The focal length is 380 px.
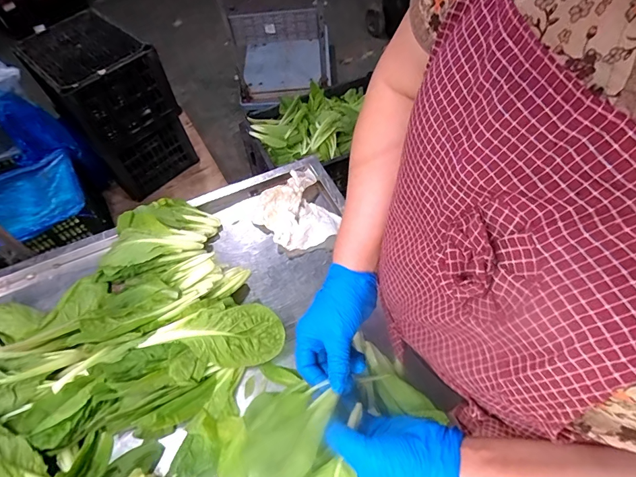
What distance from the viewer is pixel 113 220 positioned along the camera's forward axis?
1.366m

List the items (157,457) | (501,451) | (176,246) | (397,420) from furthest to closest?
1. (176,246)
2. (157,457)
3. (397,420)
4. (501,451)

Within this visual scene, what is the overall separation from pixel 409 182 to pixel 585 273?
0.146 meters

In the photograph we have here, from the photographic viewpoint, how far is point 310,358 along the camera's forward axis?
1.391ft

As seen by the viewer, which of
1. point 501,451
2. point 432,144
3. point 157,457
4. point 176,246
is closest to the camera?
point 432,144

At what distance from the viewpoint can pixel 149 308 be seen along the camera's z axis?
0.494 meters

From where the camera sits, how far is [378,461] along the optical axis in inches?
12.95

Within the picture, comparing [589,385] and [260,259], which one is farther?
[260,259]

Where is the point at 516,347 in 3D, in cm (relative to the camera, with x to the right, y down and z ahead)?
(12.4, 6.8, 24.4)

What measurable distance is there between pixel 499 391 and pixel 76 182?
51.47 inches

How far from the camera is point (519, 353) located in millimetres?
243

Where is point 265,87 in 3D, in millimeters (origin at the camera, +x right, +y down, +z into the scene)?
(-246, -708, 1782)

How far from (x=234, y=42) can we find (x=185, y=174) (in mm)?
546

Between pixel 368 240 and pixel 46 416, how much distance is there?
1.451 ft

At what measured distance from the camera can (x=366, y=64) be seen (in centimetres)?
199.2

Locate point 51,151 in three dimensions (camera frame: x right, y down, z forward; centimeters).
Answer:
(-86.2, -28.3, 121.2)

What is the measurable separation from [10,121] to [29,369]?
97.3 centimetres

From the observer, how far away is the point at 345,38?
77.21 inches

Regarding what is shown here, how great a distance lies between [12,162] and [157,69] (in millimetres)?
537

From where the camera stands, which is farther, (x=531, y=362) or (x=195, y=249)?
(x=195, y=249)

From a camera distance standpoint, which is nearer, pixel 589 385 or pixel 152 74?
pixel 589 385

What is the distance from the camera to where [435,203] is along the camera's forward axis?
29.1 cm

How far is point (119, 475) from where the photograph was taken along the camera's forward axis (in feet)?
1.470
